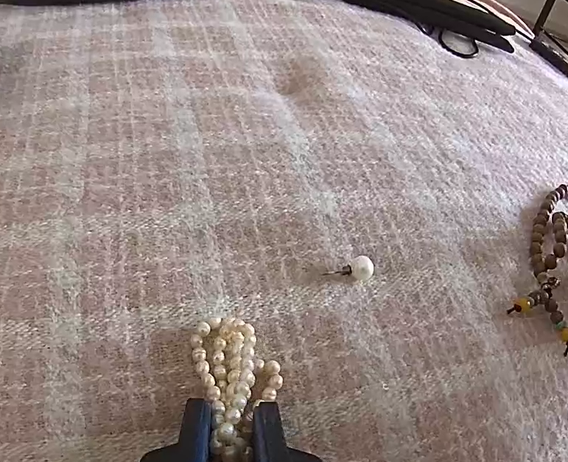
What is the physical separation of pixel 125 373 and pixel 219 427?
0.032 m

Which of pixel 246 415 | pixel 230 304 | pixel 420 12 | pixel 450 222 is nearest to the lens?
pixel 246 415

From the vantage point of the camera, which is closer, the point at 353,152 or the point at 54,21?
the point at 353,152

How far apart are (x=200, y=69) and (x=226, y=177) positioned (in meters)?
0.086

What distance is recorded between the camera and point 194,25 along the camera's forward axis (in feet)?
0.870

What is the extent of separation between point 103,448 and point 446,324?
12.1 centimetres

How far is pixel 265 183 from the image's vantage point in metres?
0.181

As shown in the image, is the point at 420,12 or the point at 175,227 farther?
the point at 420,12

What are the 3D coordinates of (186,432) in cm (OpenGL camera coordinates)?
(-2.2, -4.6, -9.6)

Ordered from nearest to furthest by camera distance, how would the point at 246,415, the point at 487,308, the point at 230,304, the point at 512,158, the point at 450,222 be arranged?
the point at 246,415
the point at 230,304
the point at 487,308
the point at 450,222
the point at 512,158

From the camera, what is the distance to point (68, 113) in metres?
0.190

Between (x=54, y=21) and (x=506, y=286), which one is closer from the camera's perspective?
(x=506, y=286)

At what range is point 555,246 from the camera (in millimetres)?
188

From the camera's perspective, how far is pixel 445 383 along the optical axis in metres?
0.139

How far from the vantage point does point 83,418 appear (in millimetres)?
109

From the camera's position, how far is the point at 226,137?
0.639 ft

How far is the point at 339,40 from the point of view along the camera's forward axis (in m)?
0.287

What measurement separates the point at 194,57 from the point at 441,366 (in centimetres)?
19.7

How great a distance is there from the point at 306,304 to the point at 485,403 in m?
0.072

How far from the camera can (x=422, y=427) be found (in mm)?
128

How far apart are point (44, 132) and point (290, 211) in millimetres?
114

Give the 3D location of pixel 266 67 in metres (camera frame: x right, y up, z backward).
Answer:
(-0.008, 0.092, -0.243)

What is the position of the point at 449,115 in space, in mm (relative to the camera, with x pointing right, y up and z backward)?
(99, 71, -254)
